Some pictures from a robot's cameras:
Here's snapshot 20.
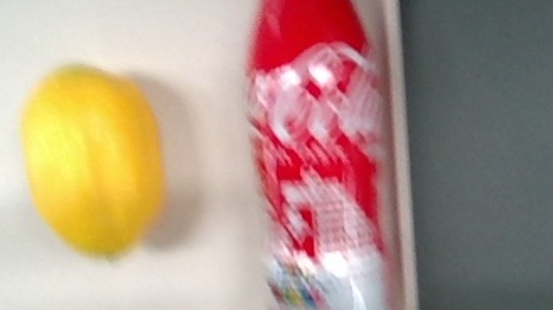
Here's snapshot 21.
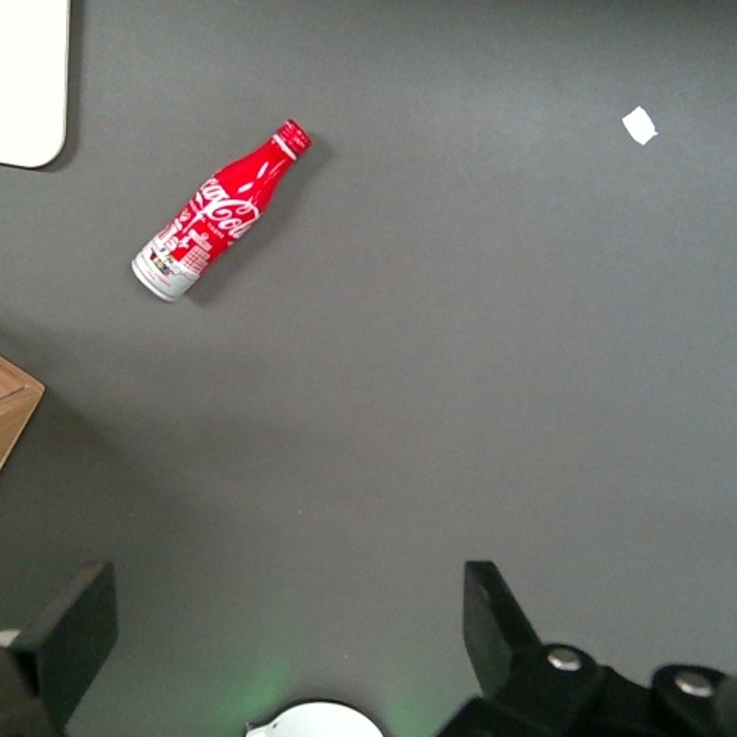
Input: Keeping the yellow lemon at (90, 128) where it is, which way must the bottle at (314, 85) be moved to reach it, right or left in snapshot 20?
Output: left
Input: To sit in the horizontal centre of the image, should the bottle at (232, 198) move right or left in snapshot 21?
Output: right
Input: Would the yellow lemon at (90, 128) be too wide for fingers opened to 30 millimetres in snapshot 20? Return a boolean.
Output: true
